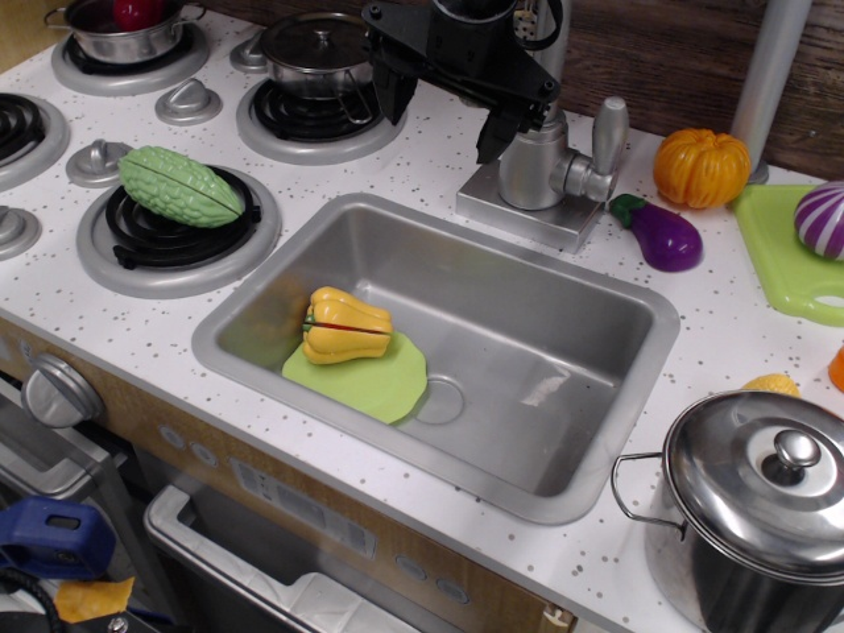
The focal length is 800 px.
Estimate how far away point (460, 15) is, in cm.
34.4
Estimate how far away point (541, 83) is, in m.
0.391
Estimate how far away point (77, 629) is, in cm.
26.1
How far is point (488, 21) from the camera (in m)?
0.345
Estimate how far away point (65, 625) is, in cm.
26.2
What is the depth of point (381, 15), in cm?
39.3
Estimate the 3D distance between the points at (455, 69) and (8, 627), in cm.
29.4
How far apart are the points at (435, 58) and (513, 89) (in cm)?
4.0
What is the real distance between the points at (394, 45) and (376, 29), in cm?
1.2
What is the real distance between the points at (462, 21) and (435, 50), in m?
0.036
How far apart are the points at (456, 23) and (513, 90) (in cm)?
5.6
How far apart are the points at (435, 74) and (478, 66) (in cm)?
3.7
